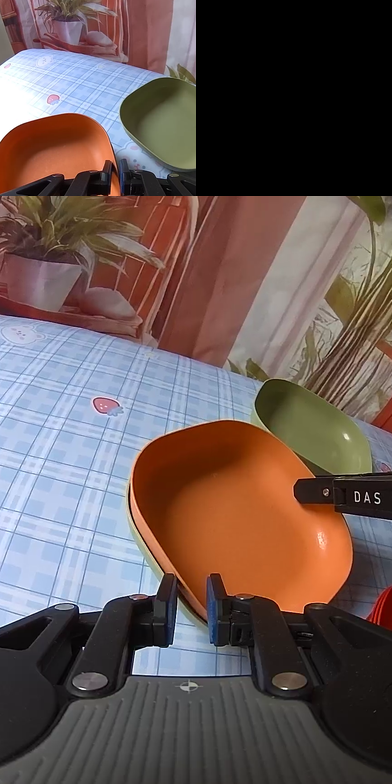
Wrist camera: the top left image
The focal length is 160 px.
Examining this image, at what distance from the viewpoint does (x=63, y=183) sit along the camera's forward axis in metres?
0.081

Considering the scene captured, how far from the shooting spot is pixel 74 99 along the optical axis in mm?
302

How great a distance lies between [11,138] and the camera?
0.579ft

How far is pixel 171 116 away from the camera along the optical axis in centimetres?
24.4

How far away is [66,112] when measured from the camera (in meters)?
0.280

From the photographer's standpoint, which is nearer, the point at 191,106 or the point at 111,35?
the point at 191,106

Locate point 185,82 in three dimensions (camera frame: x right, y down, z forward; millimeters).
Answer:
(147, -31, 255)

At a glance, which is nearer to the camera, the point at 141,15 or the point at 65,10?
the point at 141,15

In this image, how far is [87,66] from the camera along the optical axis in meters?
0.381

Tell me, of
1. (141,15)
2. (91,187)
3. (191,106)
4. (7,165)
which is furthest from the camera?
(141,15)

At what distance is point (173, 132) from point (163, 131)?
15mm

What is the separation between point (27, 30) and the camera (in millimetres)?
696

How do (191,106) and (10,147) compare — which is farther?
(191,106)

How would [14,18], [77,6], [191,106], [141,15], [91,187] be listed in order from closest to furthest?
[91,187] → [191,106] → [141,15] → [77,6] → [14,18]

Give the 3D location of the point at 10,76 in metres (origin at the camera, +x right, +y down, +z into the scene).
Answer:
(-0.239, -0.067, 0.412)

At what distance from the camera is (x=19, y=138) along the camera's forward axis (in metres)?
0.182

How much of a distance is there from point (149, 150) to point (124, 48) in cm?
35.6

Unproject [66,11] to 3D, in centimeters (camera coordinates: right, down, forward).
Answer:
(-10.6, -28.3, 48.3)

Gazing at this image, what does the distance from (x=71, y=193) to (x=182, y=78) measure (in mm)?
424

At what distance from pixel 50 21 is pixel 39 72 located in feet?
0.924

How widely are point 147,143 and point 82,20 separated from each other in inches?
16.63

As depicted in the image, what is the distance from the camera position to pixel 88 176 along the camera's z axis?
8.8 cm

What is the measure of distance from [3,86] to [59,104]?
0.200 metres
